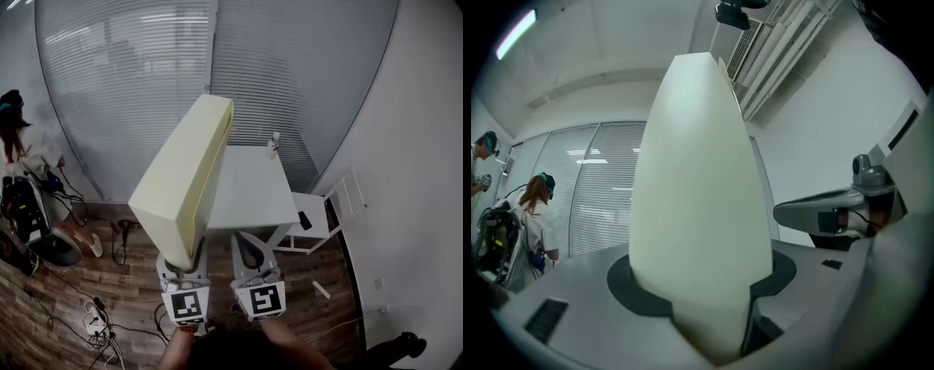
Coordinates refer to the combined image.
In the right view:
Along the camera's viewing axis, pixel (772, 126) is 161.1 cm out.
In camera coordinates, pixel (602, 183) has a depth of 85.8 cm.
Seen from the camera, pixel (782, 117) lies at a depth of 141.5 cm.
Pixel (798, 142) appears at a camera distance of 117.0 cm.
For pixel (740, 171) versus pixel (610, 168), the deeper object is pixel (610, 168).
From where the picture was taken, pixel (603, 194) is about 83.1 cm away.
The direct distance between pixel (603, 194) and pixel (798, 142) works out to 240.1 cm.
